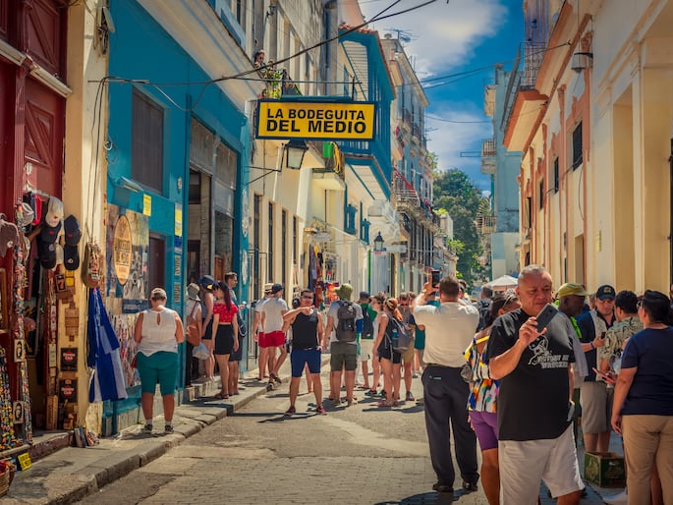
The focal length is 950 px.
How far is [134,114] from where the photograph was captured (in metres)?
12.0

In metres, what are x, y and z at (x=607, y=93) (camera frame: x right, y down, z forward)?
(3.86, -2.26, 13.49)

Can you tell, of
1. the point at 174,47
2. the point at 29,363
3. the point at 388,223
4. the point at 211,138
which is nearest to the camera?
the point at 29,363

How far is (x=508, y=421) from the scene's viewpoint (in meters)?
5.43

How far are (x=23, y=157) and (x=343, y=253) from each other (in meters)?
26.8

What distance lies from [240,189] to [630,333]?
37.0 ft

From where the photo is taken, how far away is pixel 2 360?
314 inches

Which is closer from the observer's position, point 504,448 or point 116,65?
point 504,448

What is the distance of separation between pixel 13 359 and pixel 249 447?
2.89 m

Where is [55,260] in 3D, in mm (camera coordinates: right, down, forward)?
(-2723, 81, 9159)

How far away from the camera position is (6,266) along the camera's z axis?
841 cm

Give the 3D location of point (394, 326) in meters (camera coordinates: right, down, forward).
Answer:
(0.88, 1.12, 14.31)

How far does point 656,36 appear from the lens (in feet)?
35.2

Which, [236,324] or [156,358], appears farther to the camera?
[236,324]

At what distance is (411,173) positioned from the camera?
5921 cm

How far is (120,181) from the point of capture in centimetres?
1099

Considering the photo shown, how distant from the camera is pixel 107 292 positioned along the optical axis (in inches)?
419

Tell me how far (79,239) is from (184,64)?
5.32m

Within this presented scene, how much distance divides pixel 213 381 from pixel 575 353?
1022cm

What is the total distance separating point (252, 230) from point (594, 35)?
26.8ft

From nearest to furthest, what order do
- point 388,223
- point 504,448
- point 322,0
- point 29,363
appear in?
point 504,448
point 29,363
point 322,0
point 388,223

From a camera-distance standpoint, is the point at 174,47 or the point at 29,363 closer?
the point at 29,363

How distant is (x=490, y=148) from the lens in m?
56.2
